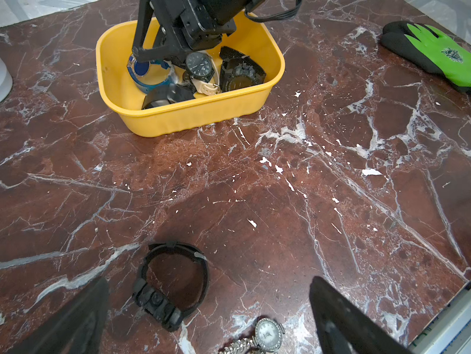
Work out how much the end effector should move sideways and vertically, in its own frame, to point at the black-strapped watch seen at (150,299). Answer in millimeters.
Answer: Shift 53 millimeters to the left and 80 millimeters down.
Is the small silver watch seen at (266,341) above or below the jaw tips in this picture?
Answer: In the picture, the small silver watch seen at (266,341) is below the jaw tips.
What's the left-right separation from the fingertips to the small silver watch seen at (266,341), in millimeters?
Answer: Estimate: 54 millimeters to the right.
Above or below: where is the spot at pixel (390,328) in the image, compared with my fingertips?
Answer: The spot at pixel (390,328) appears below the fingertips in the image.
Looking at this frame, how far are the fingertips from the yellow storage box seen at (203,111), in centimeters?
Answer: 21.2 centimeters from the fingertips.
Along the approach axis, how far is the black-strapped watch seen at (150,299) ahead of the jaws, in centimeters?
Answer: Around 4.7 centimeters to go.
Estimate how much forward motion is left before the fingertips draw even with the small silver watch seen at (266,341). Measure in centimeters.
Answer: I'd say 4.3 centimeters.
